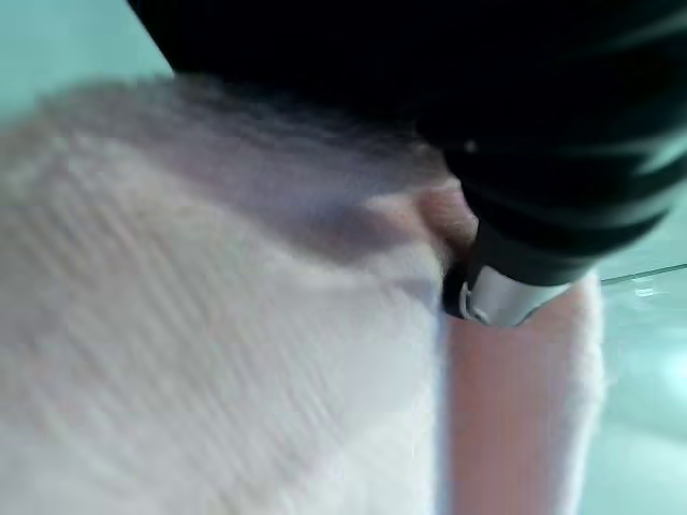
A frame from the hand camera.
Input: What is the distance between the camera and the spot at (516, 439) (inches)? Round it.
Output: 6 inches.
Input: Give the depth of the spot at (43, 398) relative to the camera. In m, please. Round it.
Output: 0.09 meters.
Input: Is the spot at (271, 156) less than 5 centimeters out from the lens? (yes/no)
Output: No.
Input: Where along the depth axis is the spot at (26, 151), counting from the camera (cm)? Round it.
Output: 8 centimeters.
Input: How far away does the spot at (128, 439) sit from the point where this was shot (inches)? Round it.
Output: 4 inches.
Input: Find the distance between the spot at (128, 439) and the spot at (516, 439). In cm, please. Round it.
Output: 16 centimeters.
